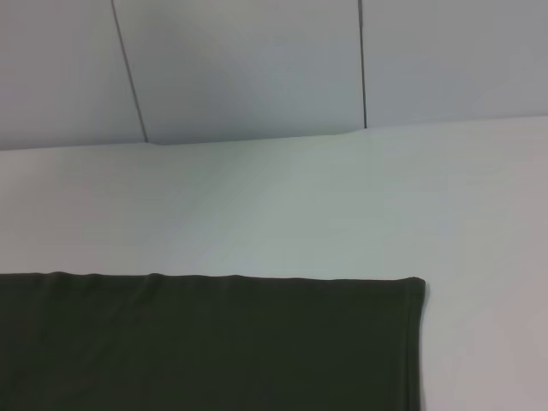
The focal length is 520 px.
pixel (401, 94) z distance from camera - 81.9 centimetres
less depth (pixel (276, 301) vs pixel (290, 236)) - pixel (276, 301)
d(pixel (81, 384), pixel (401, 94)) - 62.7 centimetres
